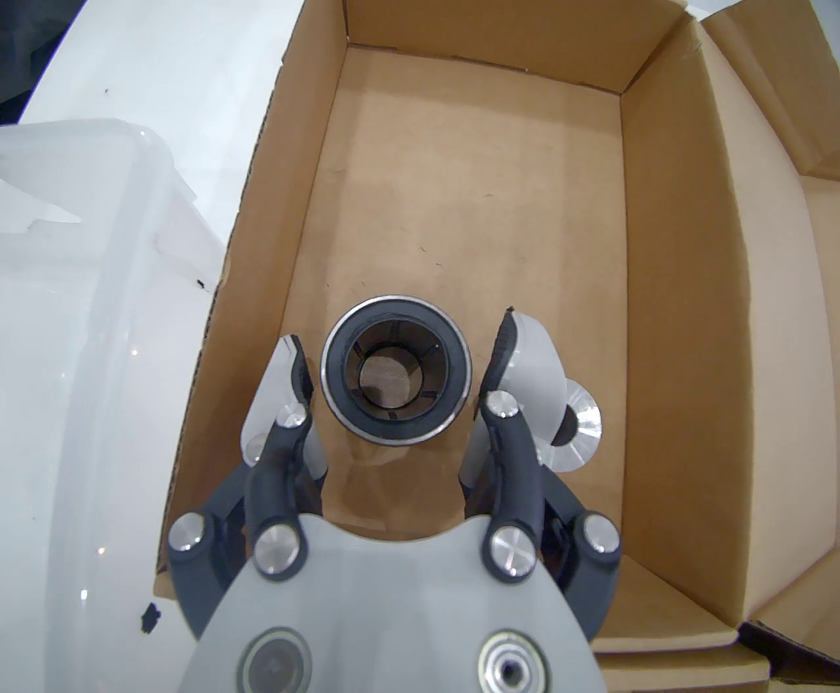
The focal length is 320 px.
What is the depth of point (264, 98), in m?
0.207
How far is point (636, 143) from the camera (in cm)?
19.8
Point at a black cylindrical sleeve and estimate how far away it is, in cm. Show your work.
Location: (338, 383)
Edge pixels: (396, 295), (396, 446)
Size in pixels = 446 - 295 = 151 px
Physical size: about 5.1 cm
Distance = focal length * physical size / size in pixels = 320 * 5.1 / 151 = 10.8 cm
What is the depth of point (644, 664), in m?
0.098
